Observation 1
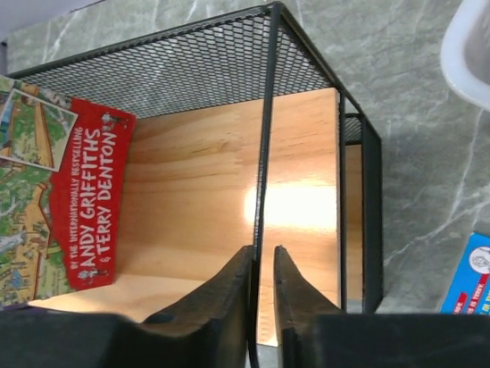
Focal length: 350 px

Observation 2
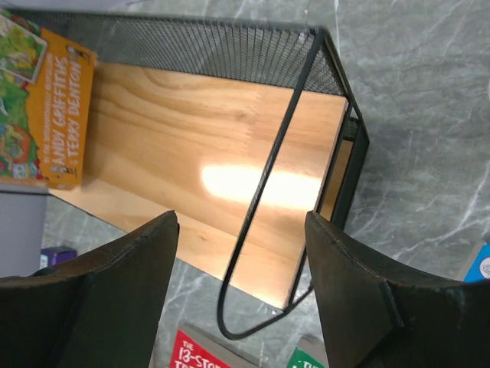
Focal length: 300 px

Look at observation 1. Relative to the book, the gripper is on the right.
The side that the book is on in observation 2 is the left.
